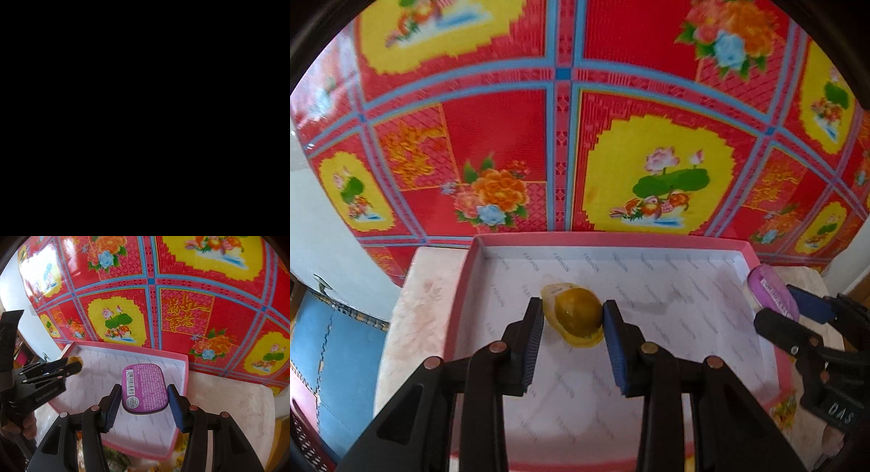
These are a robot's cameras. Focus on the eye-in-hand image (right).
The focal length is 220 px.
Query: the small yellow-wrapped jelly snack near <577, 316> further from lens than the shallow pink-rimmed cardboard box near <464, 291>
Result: No.
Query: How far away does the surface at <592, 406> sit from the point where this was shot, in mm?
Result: 126 millimetres.
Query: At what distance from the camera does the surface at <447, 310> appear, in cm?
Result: 16.3 centimetres.
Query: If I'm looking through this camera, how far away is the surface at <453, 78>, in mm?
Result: 84 millimetres.
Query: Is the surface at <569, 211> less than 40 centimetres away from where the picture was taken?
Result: Yes.
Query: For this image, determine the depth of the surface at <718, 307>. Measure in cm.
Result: 17.5 centimetres.
